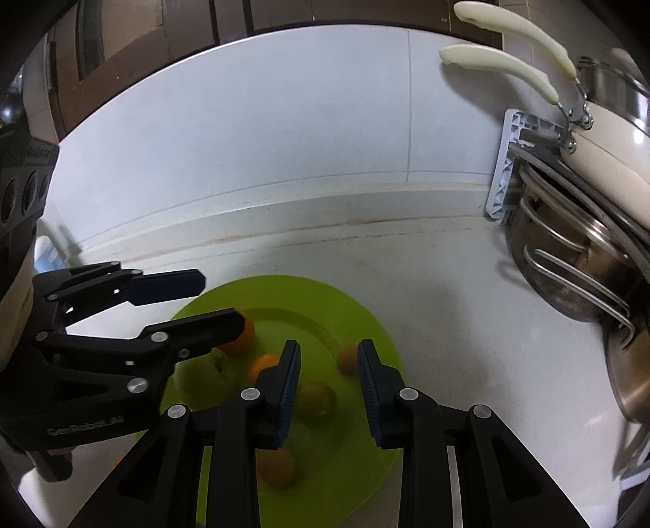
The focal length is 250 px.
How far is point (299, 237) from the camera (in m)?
0.31
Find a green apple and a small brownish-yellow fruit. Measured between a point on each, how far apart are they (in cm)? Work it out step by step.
Green apple: at (204, 380), depth ≈ 13.5 cm
Small brownish-yellow fruit: at (346, 358), depth ≈ 16.9 cm
Offset across the image ≈ 9.2 cm
Depth offset = 16.9 - 13.5 = 3.4 cm
Distance = sqrt(offset across the image^2 + depth offset^2) = sqrt(9.2^2 + 3.4^2) = 9.8 cm
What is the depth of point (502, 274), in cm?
23.5
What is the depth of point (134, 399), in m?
0.05
